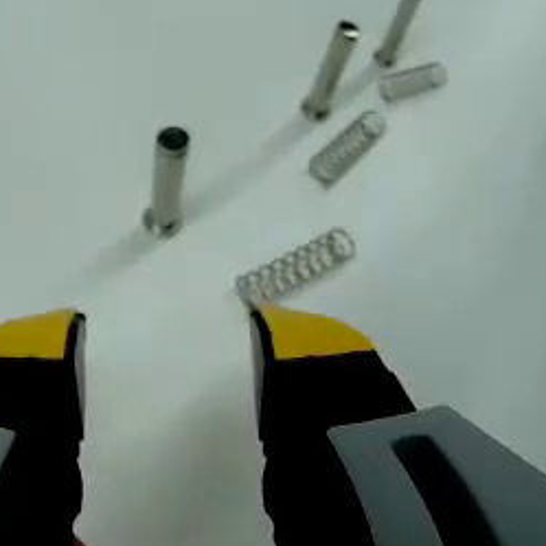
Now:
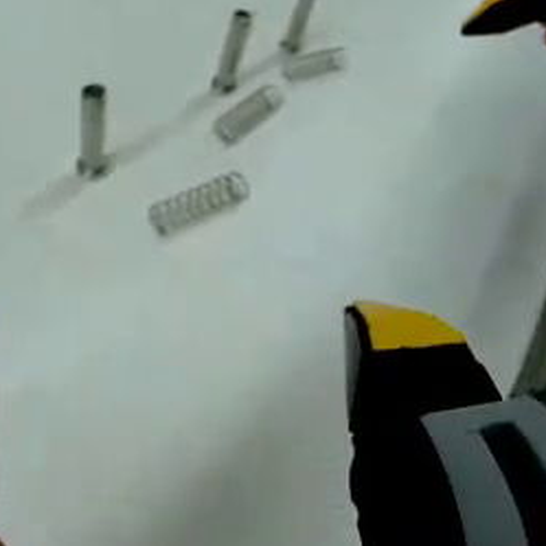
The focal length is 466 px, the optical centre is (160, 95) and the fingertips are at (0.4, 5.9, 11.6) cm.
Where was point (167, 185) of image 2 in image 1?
[256, 248]
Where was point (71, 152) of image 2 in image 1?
[138, 204]
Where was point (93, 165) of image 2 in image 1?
[163, 221]
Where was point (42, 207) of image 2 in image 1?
[105, 267]
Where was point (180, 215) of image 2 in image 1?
[274, 286]
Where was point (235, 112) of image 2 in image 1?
[334, 149]
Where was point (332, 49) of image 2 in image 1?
[429, 63]
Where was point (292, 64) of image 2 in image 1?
[388, 82]
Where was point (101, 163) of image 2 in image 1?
[175, 219]
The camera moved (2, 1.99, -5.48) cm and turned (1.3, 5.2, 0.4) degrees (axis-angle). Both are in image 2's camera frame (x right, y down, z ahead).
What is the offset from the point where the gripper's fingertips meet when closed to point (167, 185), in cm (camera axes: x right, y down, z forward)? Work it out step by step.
Match in image 1: (256, 248)
Lens distortion: small
Corrected for the turn = (256, 248) rotated by (-1.3, -5.2, -0.4) degrees = (214, 257)
Disparity in y = 257 - 185 = 72 px
Pixels from centre = 257 - 95 = 162 px
Depth = (focal length × move down - pixels from centre × move ahead) / disparity = (466 × 1.99 - 162 × (-5.48)) / 72 = (927.34 - (-887.76)) / 72 = 1815.1 / 72 = 25.2 cm
Right of the camera = (x - centre x) × depth / focal length = (167 - 160) × 25.2 / 466 = 0.4 cm
Down from the camera = (y - centre y) × depth / focal length = (185 - 95) × 25.2 / 466 = 4.9 cm
From the fingertips = (right, down, depth) - fingertips = (0.4, 4.9, 25.2) - (0.4, 5.9, 11.6) = (0.0, -1.0, 13.6) cm
If I closed now, would that point be between the fingertips? no
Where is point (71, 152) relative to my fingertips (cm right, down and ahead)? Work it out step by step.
Match in image 1: (138, 204)
Lens distortion: small
Corrected for the turn = (138, 204) rotated by (-1.3, -5.2, -0.4) degrees = (96, 216)
Disparity in y = 216 - 152 = 64 px
Pixels from centre = 216 - 95 = 121 px
Depth = (focal length × move down - pixels from centre × move ahead) / disparity = (466 × 1.99 - 121 × (-5.48)) / 64 = (927.34 - (-663.08)) / 64 = 1590.42 / 64 = 24.9 cm
Right of the camera = (x - centre x) × depth / focal length = (71 - 160) × 24.9 / 466 = -4.8 cm
Down from the camera = (y - centre y) × depth / focal length = (152 - 95) × 24.9 / 466 = 3.0 cm
From the fingertips = (right, down, depth) - fingertips = (-4.8, 3.0, 24.9) - (0.4, 5.9, 11.6) = (-5.2, -2.9, 13.3) cm
If I closed now, would that point be between the fingertips? no
